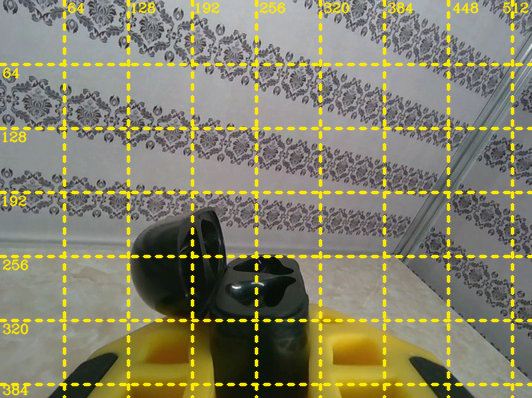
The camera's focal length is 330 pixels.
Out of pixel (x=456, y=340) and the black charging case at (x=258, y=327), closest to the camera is the black charging case at (x=258, y=327).
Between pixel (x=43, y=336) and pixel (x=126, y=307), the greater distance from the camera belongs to pixel (x=126, y=307).
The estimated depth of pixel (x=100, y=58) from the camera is 42.4 cm.
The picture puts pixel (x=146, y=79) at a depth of 45.8 cm.
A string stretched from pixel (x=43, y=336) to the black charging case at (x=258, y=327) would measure 41.7 cm.
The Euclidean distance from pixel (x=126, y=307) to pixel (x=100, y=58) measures 33.4 cm.
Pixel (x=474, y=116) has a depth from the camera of 76.7 cm.
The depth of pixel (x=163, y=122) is 49.9 cm.
